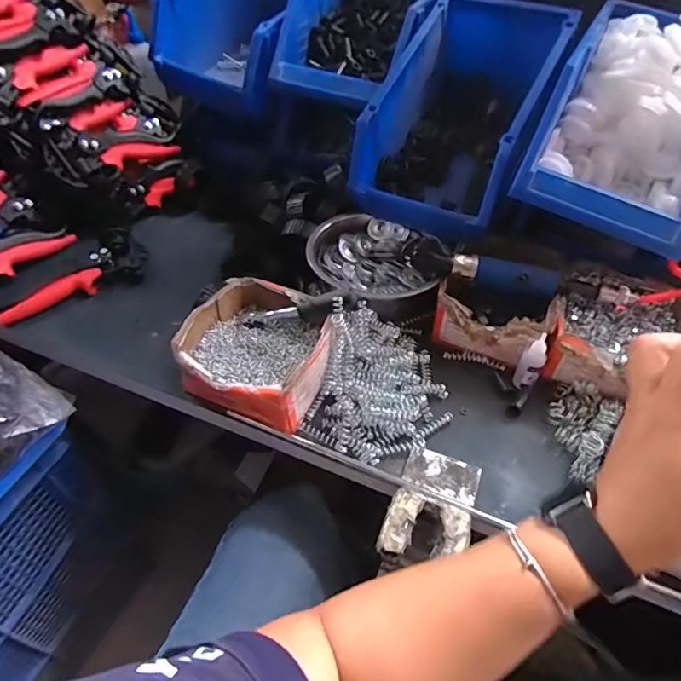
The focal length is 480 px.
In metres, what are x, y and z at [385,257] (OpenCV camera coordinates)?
(0.062, -0.114, 0.663)

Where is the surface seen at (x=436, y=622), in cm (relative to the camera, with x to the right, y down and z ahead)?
(5.9, 17.4, 29.2)

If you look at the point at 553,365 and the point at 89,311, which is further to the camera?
the point at 89,311

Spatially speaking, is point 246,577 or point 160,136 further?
point 160,136

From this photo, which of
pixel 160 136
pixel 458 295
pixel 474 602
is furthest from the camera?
pixel 160 136

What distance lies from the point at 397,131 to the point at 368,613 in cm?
64.6

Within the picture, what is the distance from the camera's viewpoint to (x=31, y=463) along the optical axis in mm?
586

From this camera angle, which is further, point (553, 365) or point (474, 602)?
point (553, 365)

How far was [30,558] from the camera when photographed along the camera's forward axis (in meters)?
0.659

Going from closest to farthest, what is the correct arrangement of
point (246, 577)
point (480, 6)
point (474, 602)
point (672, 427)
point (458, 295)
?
point (672, 427) → point (474, 602) → point (246, 577) → point (458, 295) → point (480, 6)

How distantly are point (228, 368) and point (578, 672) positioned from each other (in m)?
0.534

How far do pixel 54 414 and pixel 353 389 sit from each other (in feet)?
1.183

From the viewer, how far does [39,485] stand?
0.630 meters

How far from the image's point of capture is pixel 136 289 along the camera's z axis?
2.220 ft

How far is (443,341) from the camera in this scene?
2.030 ft

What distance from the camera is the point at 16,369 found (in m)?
0.579

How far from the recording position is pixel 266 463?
1030mm

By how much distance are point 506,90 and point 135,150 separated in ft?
1.935

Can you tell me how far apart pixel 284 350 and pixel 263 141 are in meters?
0.464

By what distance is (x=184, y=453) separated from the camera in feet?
2.803

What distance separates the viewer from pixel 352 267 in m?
0.656

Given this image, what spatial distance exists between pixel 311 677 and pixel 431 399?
12.50 inches

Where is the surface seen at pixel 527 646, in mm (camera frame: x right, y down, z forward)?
(118, 193, 297)
